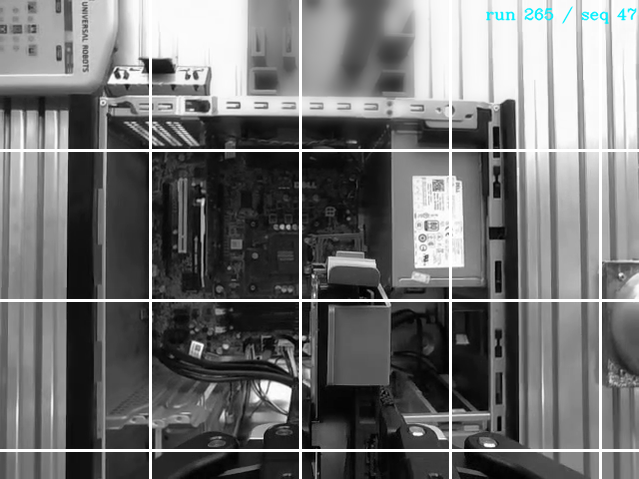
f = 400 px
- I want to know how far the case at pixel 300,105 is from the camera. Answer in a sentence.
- Measured from the camera, the case at pixel 300,105 is 31.4 cm away.
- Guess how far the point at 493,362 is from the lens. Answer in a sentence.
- The depth of the point at 493,362 is 32.3 cm.
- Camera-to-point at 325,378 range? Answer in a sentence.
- The photo places the point at 325,378 at a depth of 13.0 cm.
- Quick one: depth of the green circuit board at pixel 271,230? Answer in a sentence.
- In this image, the depth of the green circuit board at pixel 271,230 is roughly 46.7 cm.
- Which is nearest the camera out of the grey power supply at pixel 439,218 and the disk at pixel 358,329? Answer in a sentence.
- From the camera's viewpoint, the closer of the grey power supply at pixel 439,218 and the disk at pixel 358,329 is the disk.
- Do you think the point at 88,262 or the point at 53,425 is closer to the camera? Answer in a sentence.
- Of the two, the point at 88,262 and the point at 53,425, the one nearest the camera is the point at 88,262.
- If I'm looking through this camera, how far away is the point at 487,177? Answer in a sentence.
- From the look of it, the point at 487,177 is 32.8 cm from the camera.
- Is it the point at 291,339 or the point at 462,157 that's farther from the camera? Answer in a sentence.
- Checking the point at 291,339 against the point at 462,157, the farther from the camera turns out to be the point at 291,339.
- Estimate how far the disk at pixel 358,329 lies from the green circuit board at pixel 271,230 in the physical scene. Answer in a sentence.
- Measured in 3D, the distance from the green circuit board at pixel 271,230 to the disk at pixel 358,329 is 35.3 cm.
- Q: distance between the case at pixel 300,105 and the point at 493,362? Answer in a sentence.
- The segment joining the case at pixel 300,105 and the point at 493,362 has a length of 26.2 cm.
